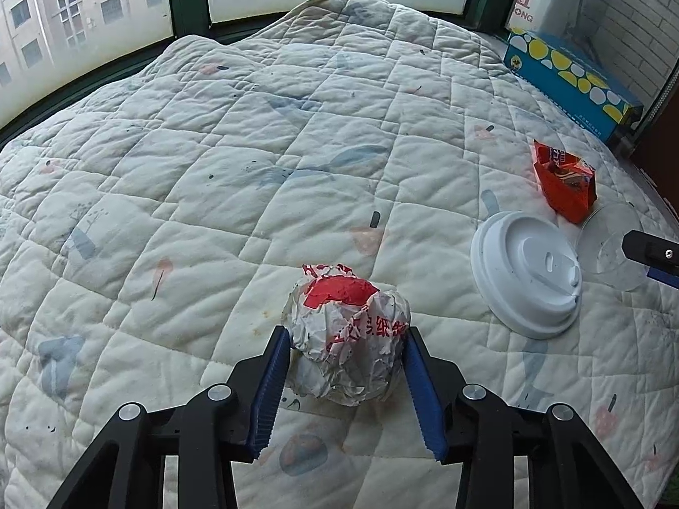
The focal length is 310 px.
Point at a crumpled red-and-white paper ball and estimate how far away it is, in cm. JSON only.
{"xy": [347, 340], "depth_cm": 9.8}
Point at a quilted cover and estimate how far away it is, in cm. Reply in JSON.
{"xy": [193, 196], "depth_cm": 19.4}
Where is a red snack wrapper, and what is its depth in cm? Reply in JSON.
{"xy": [567, 181], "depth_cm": 21.1}
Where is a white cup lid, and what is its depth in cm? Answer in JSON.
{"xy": [527, 274], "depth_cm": 16.6}
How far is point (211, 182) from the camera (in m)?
0.201
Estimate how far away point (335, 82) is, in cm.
28.6
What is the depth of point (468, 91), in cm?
31.1
